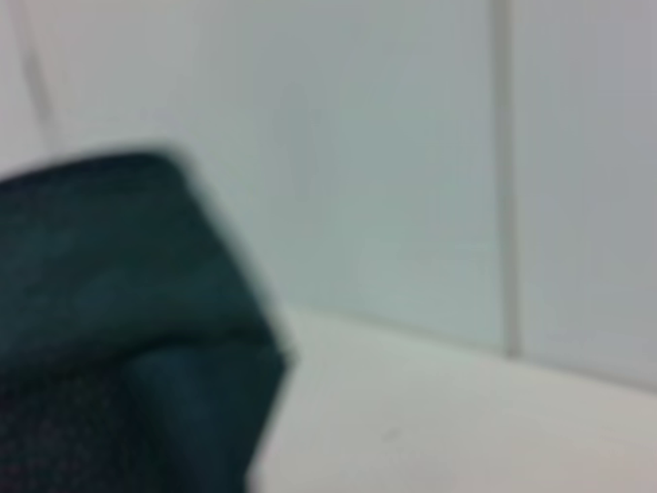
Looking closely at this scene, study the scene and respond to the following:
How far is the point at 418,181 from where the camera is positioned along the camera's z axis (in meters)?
0.409

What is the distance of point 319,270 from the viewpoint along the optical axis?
0.482 meters

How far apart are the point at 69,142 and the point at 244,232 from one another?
0.563 ft

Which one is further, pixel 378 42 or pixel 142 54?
pixel 142 54

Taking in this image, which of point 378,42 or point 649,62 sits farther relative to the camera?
point 378,42

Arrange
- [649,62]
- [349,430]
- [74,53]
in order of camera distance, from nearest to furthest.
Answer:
[649,62]
[349,430]
[74,53]

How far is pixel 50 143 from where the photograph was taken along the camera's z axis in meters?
0.614

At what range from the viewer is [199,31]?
1.526 feet

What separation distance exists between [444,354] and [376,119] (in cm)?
12.6

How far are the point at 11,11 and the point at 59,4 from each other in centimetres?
6.1

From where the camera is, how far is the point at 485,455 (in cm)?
34.3

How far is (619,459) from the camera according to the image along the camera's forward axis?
1.079 feet

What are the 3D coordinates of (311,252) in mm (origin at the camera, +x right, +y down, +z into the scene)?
(-10, 4, 480)

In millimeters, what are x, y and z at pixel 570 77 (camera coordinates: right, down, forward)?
(100, -70, 337)

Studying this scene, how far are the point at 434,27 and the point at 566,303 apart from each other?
142 millimetres

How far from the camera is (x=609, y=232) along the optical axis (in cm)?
35.4

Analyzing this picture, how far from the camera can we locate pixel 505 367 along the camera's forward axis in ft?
1.318

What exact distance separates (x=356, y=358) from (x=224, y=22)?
0.196 meters

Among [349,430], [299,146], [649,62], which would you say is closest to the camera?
[649,62]

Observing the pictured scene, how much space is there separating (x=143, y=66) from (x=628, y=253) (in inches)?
12.27

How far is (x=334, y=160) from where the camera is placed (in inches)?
17.25

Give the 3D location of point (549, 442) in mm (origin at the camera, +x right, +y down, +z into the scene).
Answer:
(94, 84, 345)

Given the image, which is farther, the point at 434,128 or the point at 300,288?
the point at 300,288
